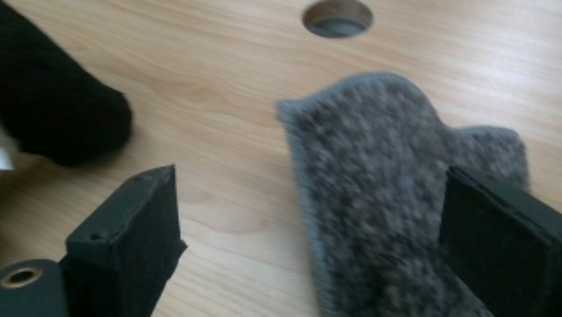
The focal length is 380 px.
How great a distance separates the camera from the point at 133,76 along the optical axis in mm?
247

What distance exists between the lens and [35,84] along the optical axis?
0.531ft

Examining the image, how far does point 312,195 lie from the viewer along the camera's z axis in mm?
148

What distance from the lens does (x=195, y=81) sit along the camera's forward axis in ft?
0.788

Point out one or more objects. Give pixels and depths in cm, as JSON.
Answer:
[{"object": "grey cloth", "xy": [386, 219], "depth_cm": 14.2}]

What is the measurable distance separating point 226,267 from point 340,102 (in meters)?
0.086

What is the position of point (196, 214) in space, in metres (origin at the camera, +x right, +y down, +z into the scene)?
(-0.041, 0.027, 0.183)

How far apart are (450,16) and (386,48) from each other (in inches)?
2.24

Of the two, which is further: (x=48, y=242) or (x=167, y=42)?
(x=167, y=42)

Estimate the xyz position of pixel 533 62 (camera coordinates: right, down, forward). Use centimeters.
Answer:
(15.2, -5.8, 23.0)

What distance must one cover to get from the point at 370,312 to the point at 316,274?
2.8 cm

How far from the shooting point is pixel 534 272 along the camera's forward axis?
6.7 centimetres

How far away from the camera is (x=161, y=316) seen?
6.11 inches

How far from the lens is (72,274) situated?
0.066 meters

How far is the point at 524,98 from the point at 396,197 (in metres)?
0.125

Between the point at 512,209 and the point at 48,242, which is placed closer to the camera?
the point at 512,209

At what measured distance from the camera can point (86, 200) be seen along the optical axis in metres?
0.192

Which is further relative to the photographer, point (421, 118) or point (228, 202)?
point (228, 202)
